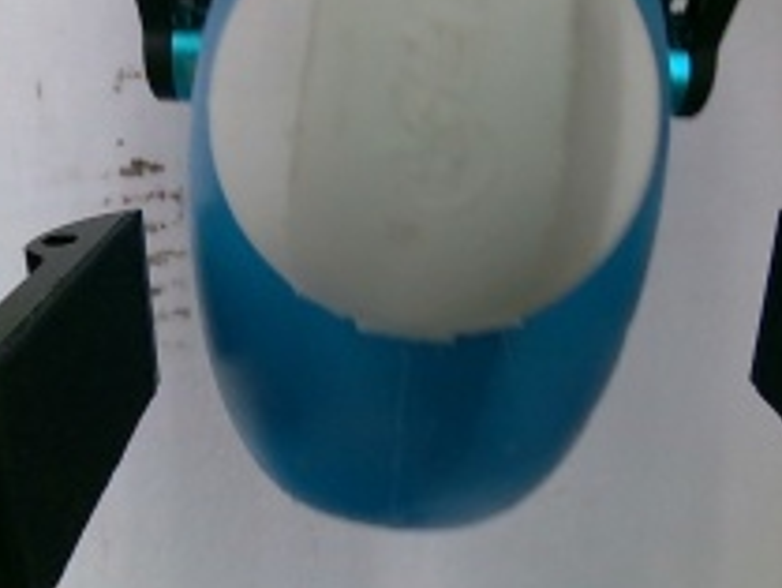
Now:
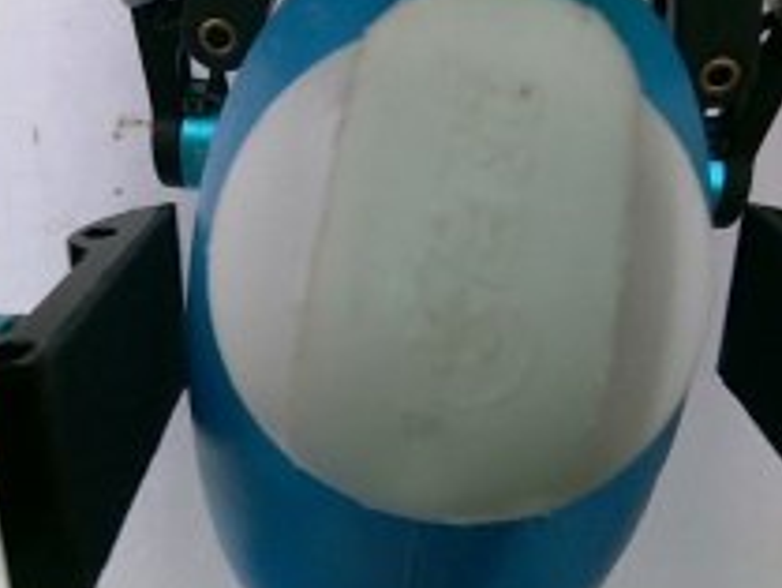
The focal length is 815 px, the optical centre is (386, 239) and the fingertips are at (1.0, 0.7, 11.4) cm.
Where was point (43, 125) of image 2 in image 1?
[45, 80]
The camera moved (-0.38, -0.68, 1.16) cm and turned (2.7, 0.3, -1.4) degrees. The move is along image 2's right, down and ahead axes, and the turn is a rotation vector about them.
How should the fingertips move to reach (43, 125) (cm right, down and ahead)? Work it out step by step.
Match in image 1: (45, 80)
Lens distortion: small
Without the rotation = (45, 80) rotated by (-2.7, -0.3, 1.4) degrees = (46, 111)
Shift in y = 111 - 125 = -14 px
Pixels from centre = 111 - 239 = -128 px
Depth = (focal length * move down - pixels from centre * move ahead) / shift = (815 * (-0.68) - (-128) * 1.16) / (-14) = (-554.2 - (-148.48)) / (-14) = -405.72 / (-14) = 29.0 cm
Right of the camera = (x - centre x) * depth / focal length = (43 - 386) * 29.0 / 815 = -12.2 cm
Down from the camera = (y - centre y) * depth / focal length = (125 - 239) * 29.0 / 815 = -4.1 cm
Offset = (right, down, depth) - fingertips = (-12.2, -4.1, 29.0) - (1.0, 0.7, 11.4) = (-13.2, -4.8, 17.6) cm
Between the fingers? no
